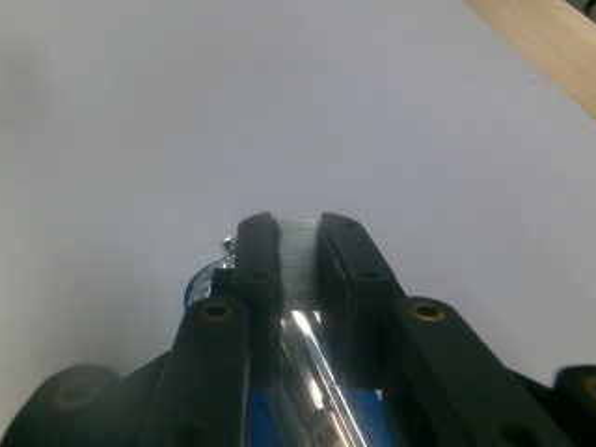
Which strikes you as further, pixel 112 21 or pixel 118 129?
pixel 112 21

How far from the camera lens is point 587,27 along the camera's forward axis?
31.8 centimetres

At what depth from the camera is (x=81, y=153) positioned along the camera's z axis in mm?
211

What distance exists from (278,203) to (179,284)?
0.062 m

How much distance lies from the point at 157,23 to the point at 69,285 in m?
0.189

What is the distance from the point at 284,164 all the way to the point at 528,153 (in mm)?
131

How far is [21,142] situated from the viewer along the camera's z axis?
213 mm

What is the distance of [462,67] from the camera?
0.259m

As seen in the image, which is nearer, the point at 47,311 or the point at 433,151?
the point at 47,311

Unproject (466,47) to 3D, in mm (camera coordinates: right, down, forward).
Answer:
(107, -113, 268)

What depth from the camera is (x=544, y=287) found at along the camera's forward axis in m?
0.191

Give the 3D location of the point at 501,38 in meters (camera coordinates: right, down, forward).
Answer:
(0.131, -0.121, 0.275)

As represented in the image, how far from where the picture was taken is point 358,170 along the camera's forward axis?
0.711ft

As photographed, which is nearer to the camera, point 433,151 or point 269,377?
point 269,377

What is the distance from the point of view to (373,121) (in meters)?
0.234

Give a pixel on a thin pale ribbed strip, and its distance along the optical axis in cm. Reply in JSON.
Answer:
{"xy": [298, 244], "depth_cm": 10.5}

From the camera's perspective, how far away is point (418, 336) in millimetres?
65

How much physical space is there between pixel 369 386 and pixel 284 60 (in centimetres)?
22.3
